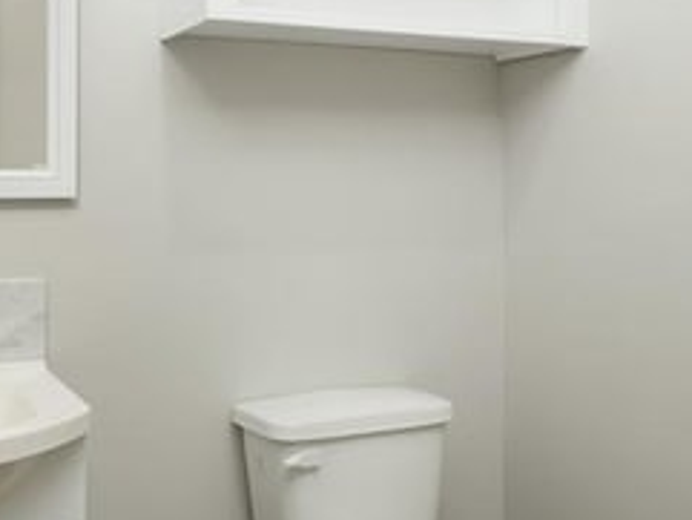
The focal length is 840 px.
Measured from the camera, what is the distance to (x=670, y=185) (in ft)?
5.52

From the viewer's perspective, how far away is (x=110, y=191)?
160 cm

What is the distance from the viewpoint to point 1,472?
3.76 feet

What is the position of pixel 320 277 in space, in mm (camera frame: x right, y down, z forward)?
(-67, 32, 1849)

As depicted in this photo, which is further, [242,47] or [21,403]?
[242,47]

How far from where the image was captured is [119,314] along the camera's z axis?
1636 mm

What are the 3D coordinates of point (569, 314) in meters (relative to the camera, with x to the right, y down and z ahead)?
(0.46, 0.11, 1.93)

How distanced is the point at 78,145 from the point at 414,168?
2.51ft

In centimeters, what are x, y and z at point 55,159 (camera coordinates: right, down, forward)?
(-55, -19, 153)

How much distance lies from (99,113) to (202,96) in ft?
0.72

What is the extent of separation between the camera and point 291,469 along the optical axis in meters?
1.66

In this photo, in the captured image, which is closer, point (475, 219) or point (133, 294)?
point (133, 294)

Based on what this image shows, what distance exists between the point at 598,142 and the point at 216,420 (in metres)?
0.97

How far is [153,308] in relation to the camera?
5.48 feet

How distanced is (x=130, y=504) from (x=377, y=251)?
2.44 ft

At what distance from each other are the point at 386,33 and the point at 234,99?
0.34 m

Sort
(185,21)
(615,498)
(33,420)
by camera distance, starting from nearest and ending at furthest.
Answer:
(33,420), (185,21), (615,498)

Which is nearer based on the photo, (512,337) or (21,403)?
(21,403)

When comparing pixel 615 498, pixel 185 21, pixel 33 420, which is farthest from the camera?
pixel 615 498

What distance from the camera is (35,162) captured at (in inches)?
59.8

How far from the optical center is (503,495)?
7.02 feet

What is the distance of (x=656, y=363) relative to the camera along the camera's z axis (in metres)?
1.75

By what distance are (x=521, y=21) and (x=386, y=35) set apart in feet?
1.25
